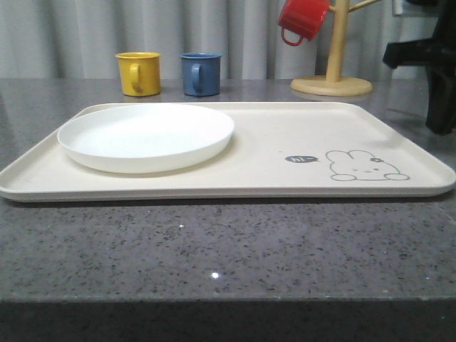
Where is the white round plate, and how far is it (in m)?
(89, 137), 0.403 m
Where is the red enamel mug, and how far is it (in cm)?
(303, 18), 60.9 cm
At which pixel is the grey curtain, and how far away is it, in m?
(40, 40), 0.747 m
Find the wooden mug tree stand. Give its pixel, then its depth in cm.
(333, 83), 66.5 cm
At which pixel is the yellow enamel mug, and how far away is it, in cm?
(139, 70), 58.6 cm
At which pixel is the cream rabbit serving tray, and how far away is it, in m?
(388, 160), 0.346 m
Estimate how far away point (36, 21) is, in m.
0.734
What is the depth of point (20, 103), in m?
0.787
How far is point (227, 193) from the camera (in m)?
0.267
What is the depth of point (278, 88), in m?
0.802
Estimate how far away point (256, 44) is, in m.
0.743
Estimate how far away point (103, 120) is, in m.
0.431
